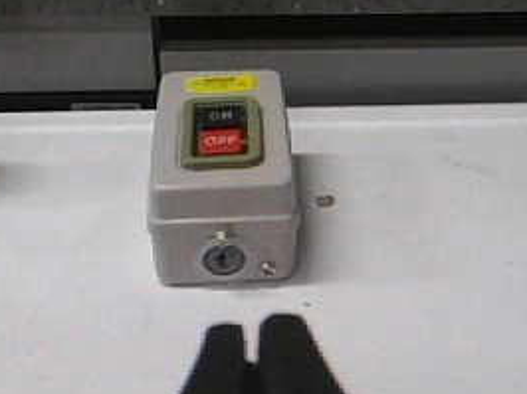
Query: Hey, how wide's the grey box at column 222, row 183 in inches? No need to be exact.
Result: 2
Query: Guess how far the grey box at column 222, row 183 is from the lens. Give it in inches. No need to be exact.
Result: 15
